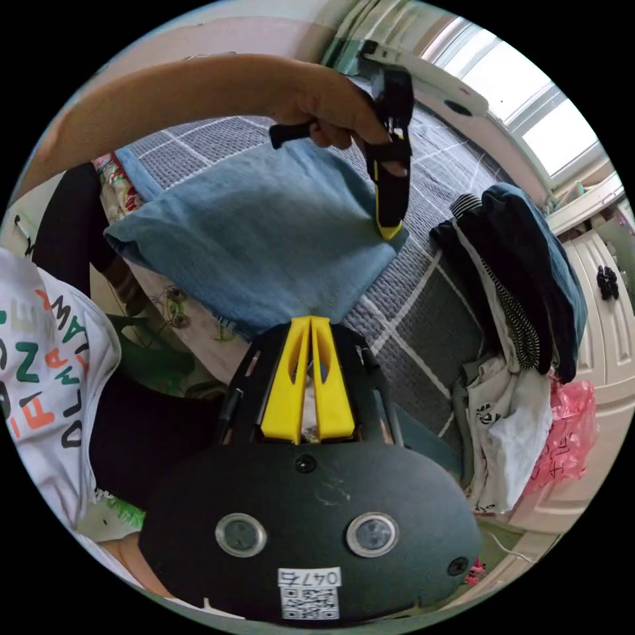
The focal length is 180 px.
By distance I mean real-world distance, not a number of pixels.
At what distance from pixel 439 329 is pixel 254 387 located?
0.285 meters

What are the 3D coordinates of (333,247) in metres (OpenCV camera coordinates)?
(0.016, -0.084, 0.205)

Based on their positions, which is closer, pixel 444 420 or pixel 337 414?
pixel 337 414

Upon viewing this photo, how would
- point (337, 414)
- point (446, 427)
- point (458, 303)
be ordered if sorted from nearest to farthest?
point (337, 414) < point (446, 427) < point (458, 303)

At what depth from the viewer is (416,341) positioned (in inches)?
9.49

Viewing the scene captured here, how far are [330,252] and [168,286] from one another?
203 millimetres

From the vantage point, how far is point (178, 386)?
0.502 m

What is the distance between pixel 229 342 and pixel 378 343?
0.179 metres

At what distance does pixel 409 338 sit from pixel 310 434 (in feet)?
0.586

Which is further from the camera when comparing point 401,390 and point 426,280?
point 426,280

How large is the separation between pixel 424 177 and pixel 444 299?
357mm

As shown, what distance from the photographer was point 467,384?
8.98 inches

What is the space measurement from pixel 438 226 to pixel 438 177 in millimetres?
280

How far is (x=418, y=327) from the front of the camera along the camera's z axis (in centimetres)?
24.7

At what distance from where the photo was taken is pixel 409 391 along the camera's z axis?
0.223 meters

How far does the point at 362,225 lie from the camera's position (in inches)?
8.63

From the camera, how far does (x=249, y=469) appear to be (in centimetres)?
4.1

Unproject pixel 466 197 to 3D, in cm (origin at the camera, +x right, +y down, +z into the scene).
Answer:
(25.4, -21.1, 21.5)

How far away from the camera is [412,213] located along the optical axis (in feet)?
0.977

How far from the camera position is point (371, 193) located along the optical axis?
0.744 ft

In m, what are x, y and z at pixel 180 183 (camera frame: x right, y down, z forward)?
(-0.205, -0.201, 0.181)

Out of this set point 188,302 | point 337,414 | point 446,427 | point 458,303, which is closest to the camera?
point 337,414

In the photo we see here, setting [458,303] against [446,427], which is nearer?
[446,427]
